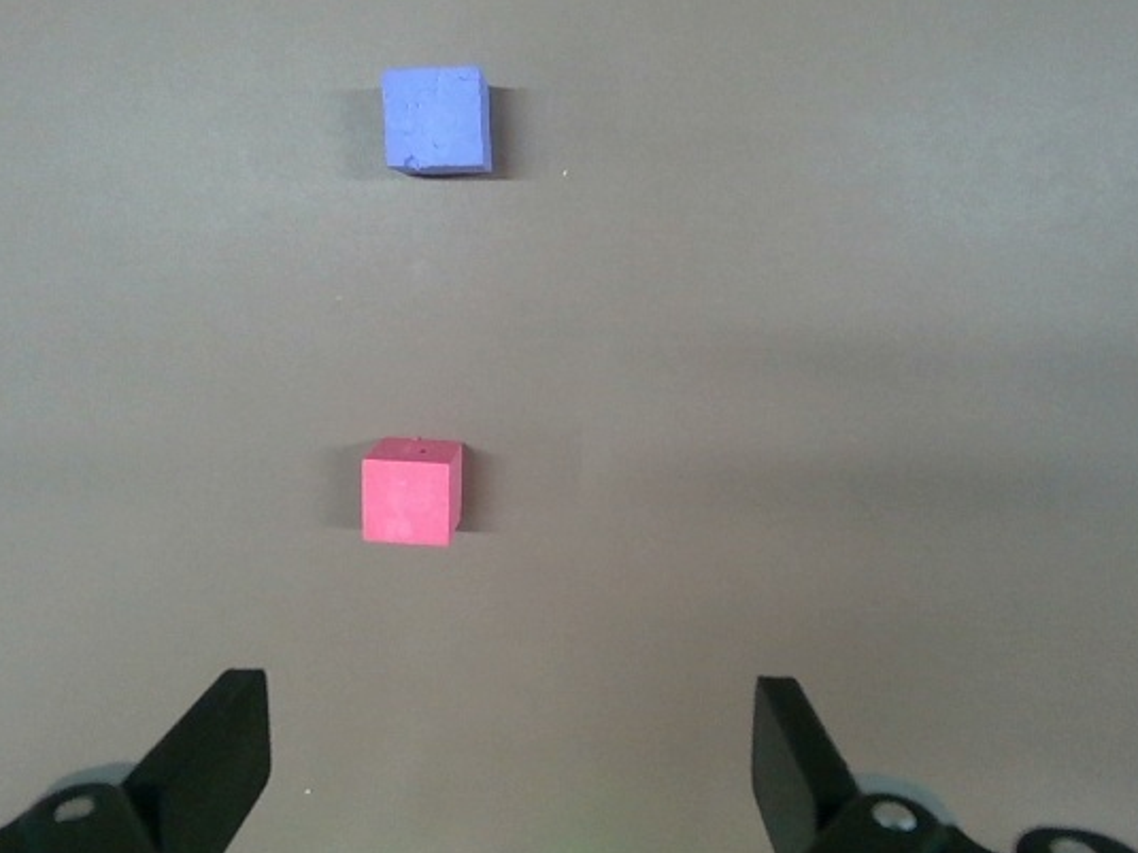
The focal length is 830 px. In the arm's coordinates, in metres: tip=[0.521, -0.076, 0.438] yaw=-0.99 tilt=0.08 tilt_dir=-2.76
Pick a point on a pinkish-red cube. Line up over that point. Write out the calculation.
Pinkish-red cube: pixel (407, 494)
Spot straight below the gripper: (558, 398)
Offset right in the image ≈ -0.102 m
Offset up in the image ≈ -0.056 m
Image right, in the arm's axes = (cos(yaw), sin(yaw)) = (cos(-0.99), sin(-0.99)) = (0.549, -0.836)
Image up, in the arm's axes = (-sin(yaw), cos(yaw)) = (0.836, 0.549)
Move = offset right · image right + offset up · image up = -0.102 · (0.549, -0.836) + (-0.056) · (0.836, 0.549) = (-0.103, 0.055) m
Goal = tip + move = (0.521, -0.076) + (-0.103, 0.055) = (0.418, -0.021) m
Length of the move = √((-0.103)² + 0.055²) = 0.117 m
Lined up before the move (within 0.02 m)? 0.117 ≥ 0.02, so no
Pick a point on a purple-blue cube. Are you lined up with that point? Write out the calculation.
Purple-blue cube: pixel (439, 122)
Spot straight below the gripper: (558, 398)
Offset right in the image ≈ -0.069 m
Offset up in the image ≈ 0.185 m
Image right, in the arm's axes = (cos(yaw), sin(yaw)) = (cos(-0.99), sin(-0.99)) = (0.549, -0.836)
Image up, in the arm's axes = (-sin(yaw), cos(yaw)) = (0.836, 0.549)
Move = offset right · image right + offset up · image up = -0.069 · (0.549, -0.836) + 0.185 · (0.836, 0.549) = (0.117, 0.159) m
Goal = tip + move = (0.521, -0.076) + (0.117, 0.159) = (0.638, 0.083) m
Length of the move = √(0.117² + 0.159²) = 0.197 m
Lined up (within 0.02 m)? 0.197 ≥ 0.02, so no
